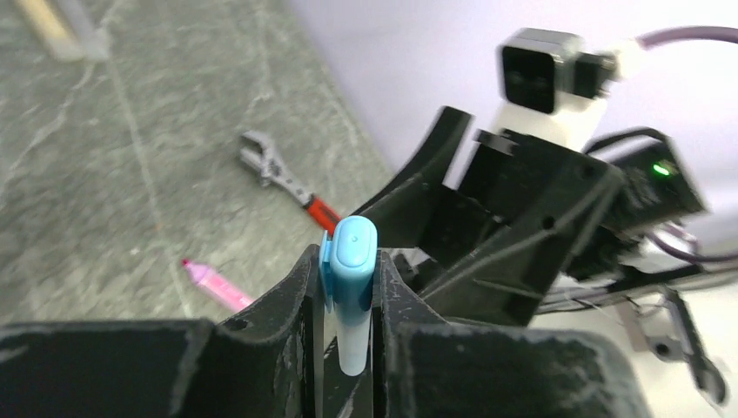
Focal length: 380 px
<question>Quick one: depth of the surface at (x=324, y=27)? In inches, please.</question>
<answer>Roughly 28.7 in.</answer>
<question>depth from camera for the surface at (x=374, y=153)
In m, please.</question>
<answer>About 0.736 m.</answer>
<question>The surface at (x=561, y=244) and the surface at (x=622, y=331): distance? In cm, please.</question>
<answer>Looks like 79.0 cm.</answer>
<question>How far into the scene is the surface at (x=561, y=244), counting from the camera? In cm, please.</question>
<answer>19.4 cm, roughly.</answer>
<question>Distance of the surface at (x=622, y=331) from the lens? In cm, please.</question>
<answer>79.9 cm from the camera.</answer>
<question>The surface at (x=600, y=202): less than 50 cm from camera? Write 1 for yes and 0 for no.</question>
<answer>1</answer>
